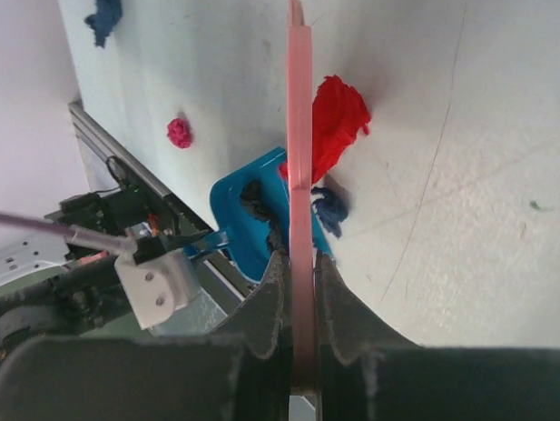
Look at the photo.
Not the pixel distance, the real one: how far is the dark blue scrap at (x=330, y=209) from the red scrap at (x=338, y=114) in inches?
3.6 inches

Not the pixel distance, the real one: how far is the pink brush at (x=298, y=132) from the spot at (x=444, y=405) in inches?
5.0 inches

Not the pixel distance, the real one: how far is the spot at (x=96, y=212) from the spot at (x=32, y=32) in inches?
14.4 inches

Not the pixel distance, the real one: how far is the spot at (x=102, y=108) from the spot at (x=546, y=185) in inches?
26.7 inches

Not the pixel distance, the real one: how far is the spot at (x=190, y=130) from the spot at (x=537, y=222) in inches?
15.2 inches

What's the depth of the dark blue scrap at (x=330, y=209) in this frame in inches?
13.1 inches

For this image, determine the depth of the red scrap at (x=338, y=114). Give it in inches.
10.5 inches

